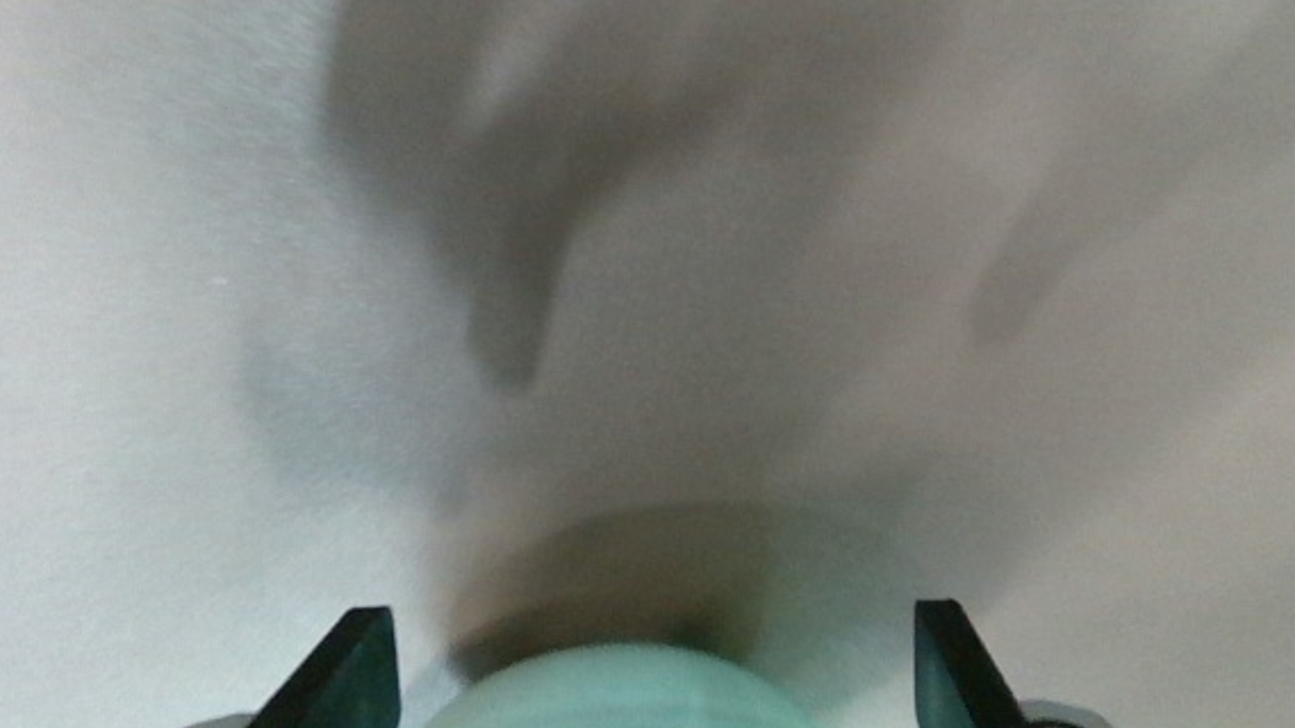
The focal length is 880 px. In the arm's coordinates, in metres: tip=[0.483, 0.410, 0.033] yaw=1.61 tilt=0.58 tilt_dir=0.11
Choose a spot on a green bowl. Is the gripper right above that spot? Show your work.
Green bowl: pixel (611, 724)
Where the gripper would land: (657, 462)
Error right in the picture ~ -0.013 m
Error up in the picture ~ -0.045 m
Picture right, in the arm's axes = (cos(yaw), sin(yaw)) = (cos(1.61), sin(1.61)) = (-0.039, 0.999)
Picture up, in the arm's axes = (-sin(yaw), cos(yaw)) = (-0.999, -0.039)
Move = error right * picture right + error up * picture up = -0.013 * (-0.039, 0.999) + (-0.045) * (-0.999, -0.039) = (0.045, -0.011) m
New position = tip + move = (0.483, 0.410) + (0.045, -0.011) = (0.528, 0.399) m
Length of the move = sqrt(0.045**2 + (-0.011)**2) = 0.046 m
Lined up (within 0.02 m)? 0.046 >= 0.02, so no
